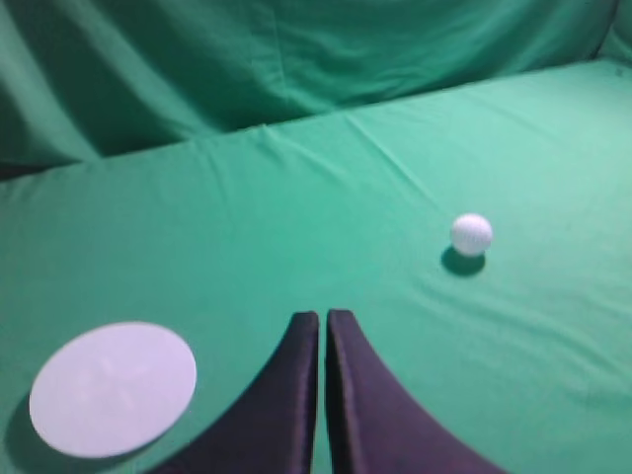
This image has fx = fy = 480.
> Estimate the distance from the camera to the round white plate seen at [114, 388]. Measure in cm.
That's 37.3 centimetres.
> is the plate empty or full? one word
Empty
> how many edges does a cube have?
12 edges
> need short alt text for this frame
Gripper over green cloth with plate and ball
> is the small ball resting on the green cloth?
Yes, it's sitting on the green cloth.
